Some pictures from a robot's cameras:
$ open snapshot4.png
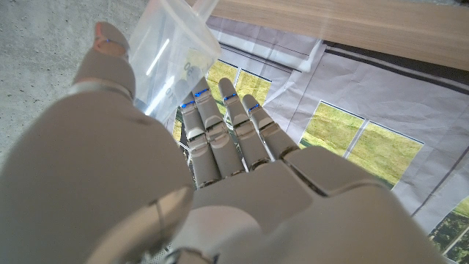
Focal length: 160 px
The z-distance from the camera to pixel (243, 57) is 21 inches.
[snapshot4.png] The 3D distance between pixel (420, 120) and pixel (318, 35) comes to 11 inches.
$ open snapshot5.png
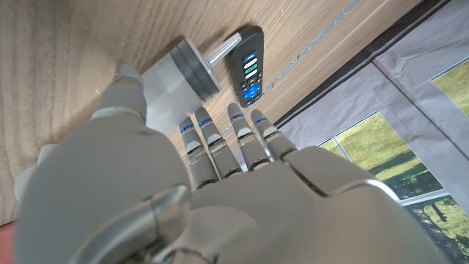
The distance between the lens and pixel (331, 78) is 19 inches.
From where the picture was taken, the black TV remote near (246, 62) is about 7 inches away.
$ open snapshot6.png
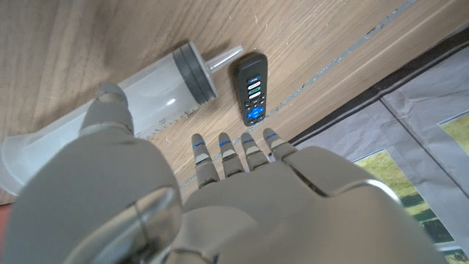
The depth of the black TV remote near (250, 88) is 8 inches.
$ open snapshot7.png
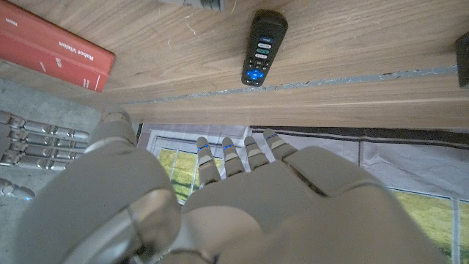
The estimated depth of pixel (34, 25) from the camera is 10 inches.
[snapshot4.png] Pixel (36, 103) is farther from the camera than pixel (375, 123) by 7 inches.
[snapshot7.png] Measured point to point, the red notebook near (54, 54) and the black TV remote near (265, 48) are 14 inches apart.
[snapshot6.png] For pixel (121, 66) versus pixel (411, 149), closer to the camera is pixel (121, 66).
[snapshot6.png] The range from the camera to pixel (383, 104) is 16 inches.
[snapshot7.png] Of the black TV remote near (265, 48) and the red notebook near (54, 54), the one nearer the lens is the black TV remote.
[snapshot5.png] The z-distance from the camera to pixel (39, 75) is 4 inches.
